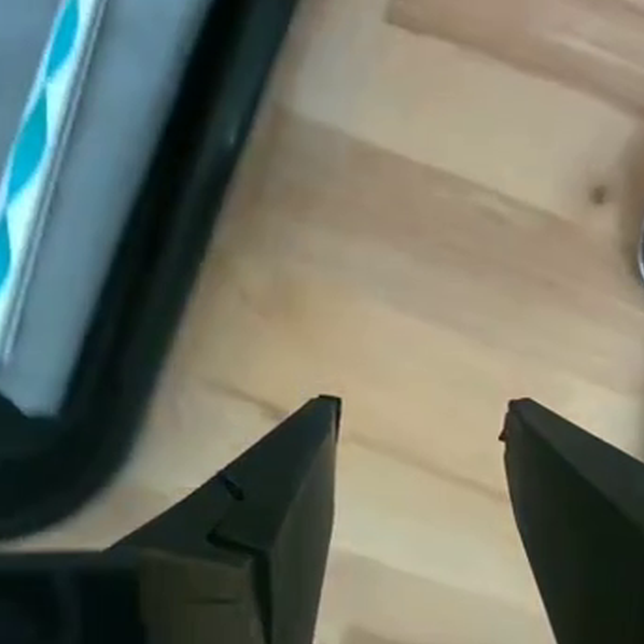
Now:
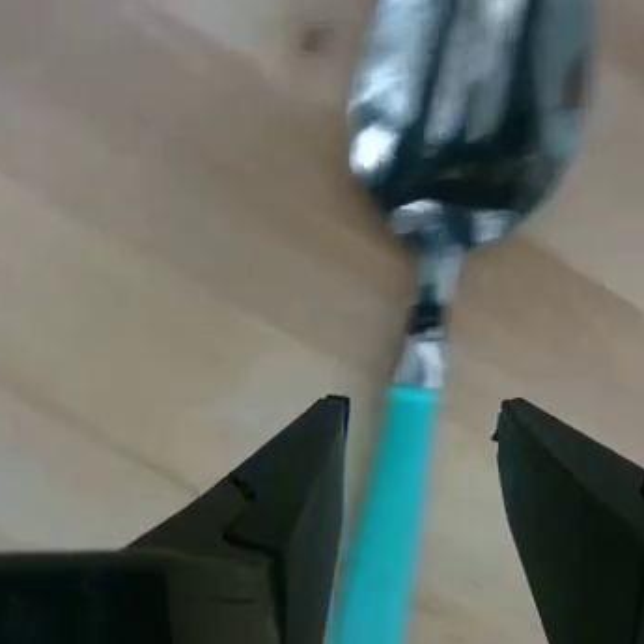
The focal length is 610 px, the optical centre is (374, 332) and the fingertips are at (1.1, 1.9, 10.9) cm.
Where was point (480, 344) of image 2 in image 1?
out of view
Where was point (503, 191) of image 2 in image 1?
out of view
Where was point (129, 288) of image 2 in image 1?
[482, 370]
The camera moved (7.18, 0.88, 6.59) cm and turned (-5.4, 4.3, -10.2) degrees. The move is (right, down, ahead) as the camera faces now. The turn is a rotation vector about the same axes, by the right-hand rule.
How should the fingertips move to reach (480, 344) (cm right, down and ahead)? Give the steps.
Same point in image 1: out of view, so can't triangulate
Depth by eye ≈ 13.1 cm
Right of the camera = (x − centre x) × depth / focal length = (480 − 374) × 13.1 / 610 = 2.3 cm
Down from the camera = (y − centre y) × depth / focal length = (344 − 332) × 13.1 / 610 = 0.3 cm
From the fingertips = (right, down, depth) − fingertips = (2.3, 0.3, 13.1) − (1.1, 1.9, 10.9) = (1.2, -1.6, 2.2) cm
Between the fingers? no
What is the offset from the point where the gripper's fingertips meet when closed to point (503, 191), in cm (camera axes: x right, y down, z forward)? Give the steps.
Same point in image 1: out of view, so can't triangulate
Depth by eye ≈ 11.1 cm
Right of the camera = (x − centre x) × depth / focal length = (503 − 374) × 11.1 / 610 = 2.3 cm
Down from the camera = (y − centre y) × depth / focal length = (191 − 332) × 11.1 / 610 = -2.6 cm
From the fingertips = (right, down, depth) − fingertips = (2.3, -2.6, 11.1) − (1.1, 1.9, 10.9) = (1.2, -4.5, 0.2) cm
Between the fingers? no
